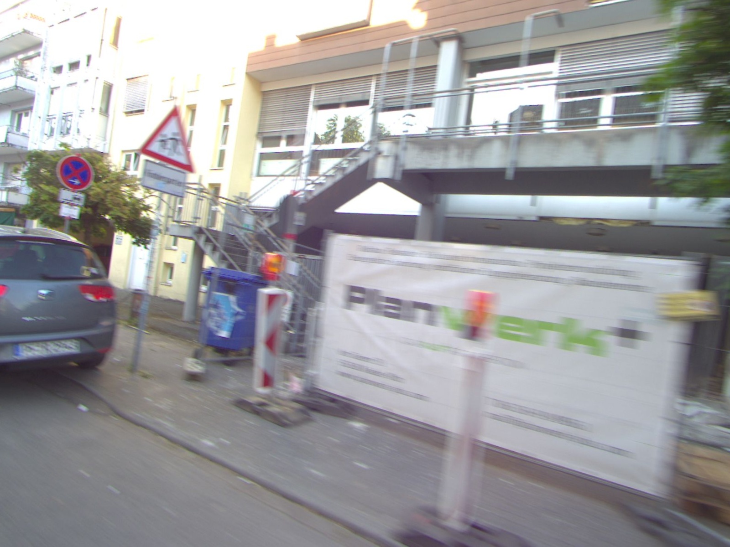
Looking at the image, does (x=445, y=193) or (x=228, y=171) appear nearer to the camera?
(x=445, y=193)

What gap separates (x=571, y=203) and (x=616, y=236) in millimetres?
2246

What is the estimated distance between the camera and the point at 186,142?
578 centimetres

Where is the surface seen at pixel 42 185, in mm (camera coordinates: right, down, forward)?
(-7710, -2029, 10862)

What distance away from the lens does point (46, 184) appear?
1148cm

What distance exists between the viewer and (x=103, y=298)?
4856mm

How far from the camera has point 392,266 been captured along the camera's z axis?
4701 millimetres

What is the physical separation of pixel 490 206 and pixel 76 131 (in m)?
17.6

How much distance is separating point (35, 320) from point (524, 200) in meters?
9.76

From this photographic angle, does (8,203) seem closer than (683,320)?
No

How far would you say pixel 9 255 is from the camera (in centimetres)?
429

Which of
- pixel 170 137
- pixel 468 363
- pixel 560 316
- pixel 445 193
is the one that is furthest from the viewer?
pixel 445 193

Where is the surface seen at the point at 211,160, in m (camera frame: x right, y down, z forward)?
(-5.28, -3.75, 15.66)

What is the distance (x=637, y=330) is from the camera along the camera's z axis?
137 inches

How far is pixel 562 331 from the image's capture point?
148 inches

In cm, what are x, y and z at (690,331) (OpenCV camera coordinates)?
(250, 43, 342)

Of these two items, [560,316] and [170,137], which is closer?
[560,316]

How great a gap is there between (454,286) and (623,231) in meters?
8.48

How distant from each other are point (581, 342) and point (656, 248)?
1072 cm

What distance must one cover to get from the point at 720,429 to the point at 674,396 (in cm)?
524

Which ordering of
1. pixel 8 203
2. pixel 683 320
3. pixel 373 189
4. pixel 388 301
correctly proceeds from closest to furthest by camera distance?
pixel 683 320, pixel 388 301, pixel 373 189, pixel 8 203

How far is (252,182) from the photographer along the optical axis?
621 inches

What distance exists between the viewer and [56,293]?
4.43 meters
